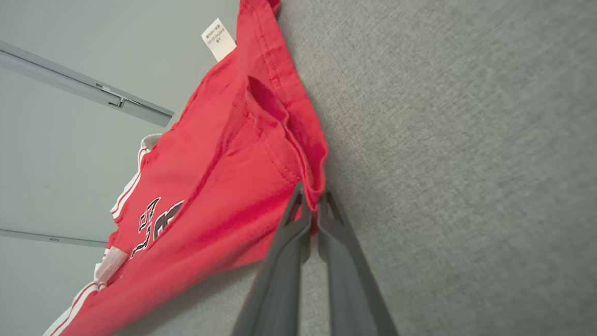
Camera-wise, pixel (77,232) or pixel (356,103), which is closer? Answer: pixel (356,103)
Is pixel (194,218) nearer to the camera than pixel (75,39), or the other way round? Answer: pixel (194,218)
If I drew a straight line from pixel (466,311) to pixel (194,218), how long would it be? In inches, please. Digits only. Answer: 6.1
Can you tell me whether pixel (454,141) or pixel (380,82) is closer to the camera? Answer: pixel (454,141)
